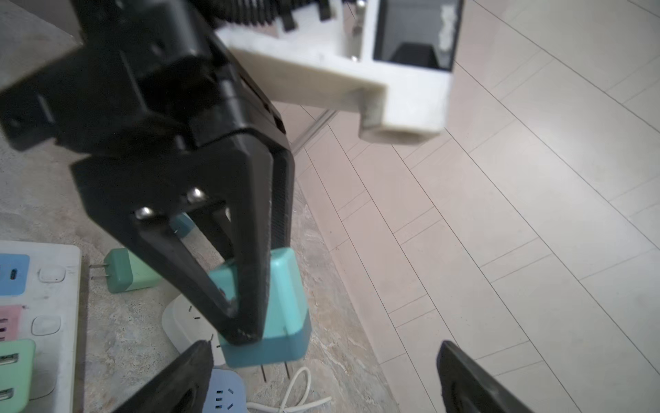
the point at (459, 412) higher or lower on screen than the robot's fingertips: lower
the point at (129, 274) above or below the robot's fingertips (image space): above
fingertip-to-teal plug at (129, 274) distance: 26.1 cm
